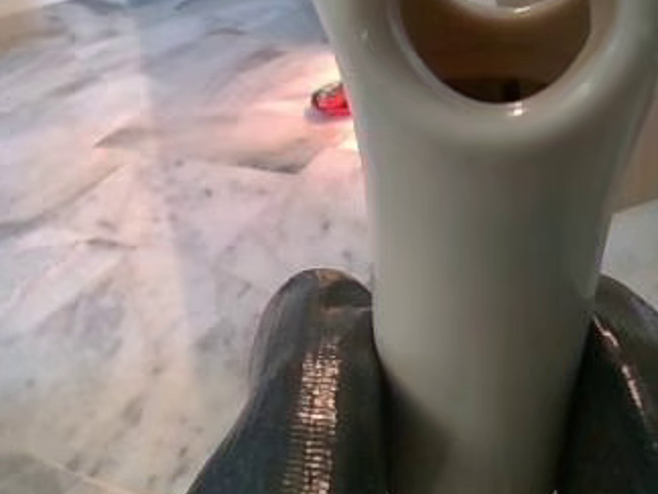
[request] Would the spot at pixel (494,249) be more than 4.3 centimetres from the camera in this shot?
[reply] Yes.
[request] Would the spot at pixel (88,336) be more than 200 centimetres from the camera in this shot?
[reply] No.
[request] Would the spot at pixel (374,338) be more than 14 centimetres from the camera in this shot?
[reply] No.
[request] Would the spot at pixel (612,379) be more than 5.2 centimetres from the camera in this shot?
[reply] Yes.
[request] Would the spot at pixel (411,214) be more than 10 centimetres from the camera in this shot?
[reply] No.
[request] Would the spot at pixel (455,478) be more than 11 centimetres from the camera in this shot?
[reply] No.
